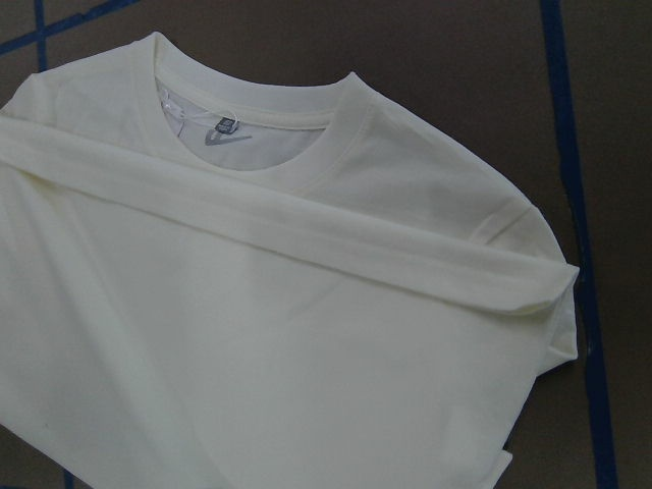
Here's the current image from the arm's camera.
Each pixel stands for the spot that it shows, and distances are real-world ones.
How much distance lies between pixel <285, 22> and pixel <267, 42>, point to point?
~1.8 cm.
From the viewpoint of this shot, is pixel <392, 432> under 10 cm away?
No.
How far is it from pixel <320, 335> over to pixel <358, 336>?
~2.5 cm.
Pixel <320, 335> is less than 70 cm from camera, true?
Yes.
From where this photo was taken, how far away is pixel <267, 42>?
~32.5 cm.
Distance of pixel <285, 22> from the lens?
~32.0 cm.
